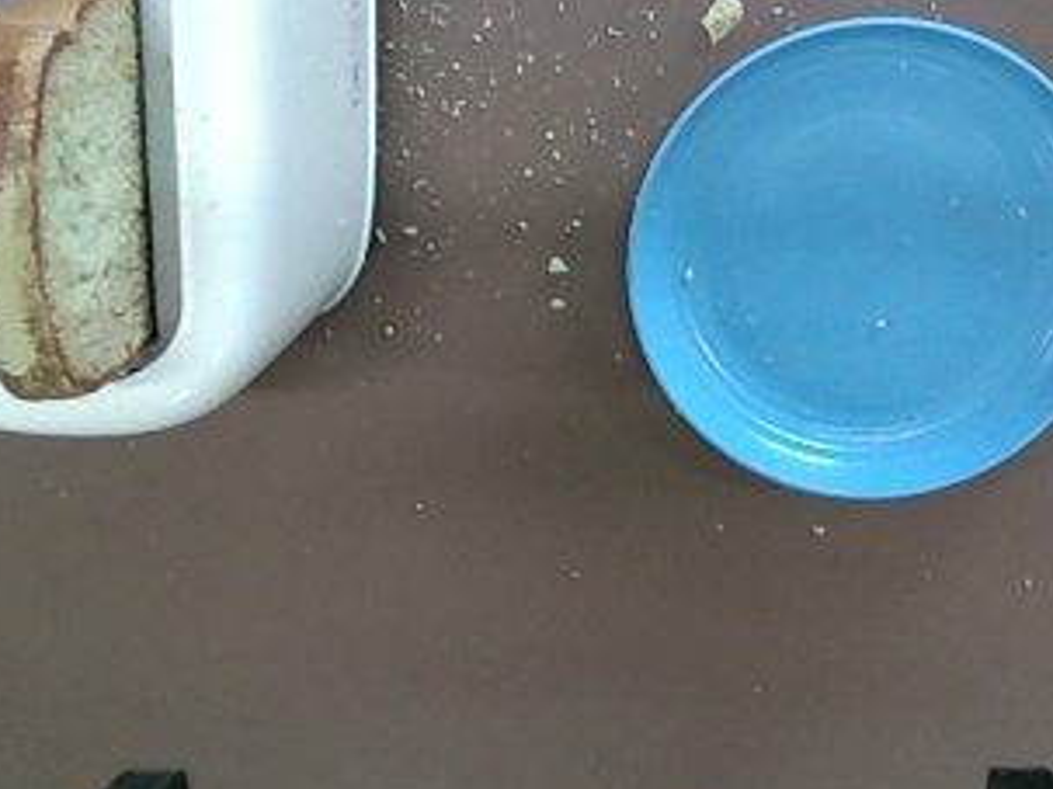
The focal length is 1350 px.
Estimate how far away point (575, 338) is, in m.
0.568
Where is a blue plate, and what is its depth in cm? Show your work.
Position in the image: (880, 220)
Endpoints: (877, 22), (877, 495)
Size in pixels = 495 - 22 = 473 px
Actual size ~ 19.3 cm
Distance from the camera = focal length * actual size / size in pixels = 1350 * 19.3 / 473 = 55.1 cm
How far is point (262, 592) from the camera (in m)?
0.599
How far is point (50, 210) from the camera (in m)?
0.328
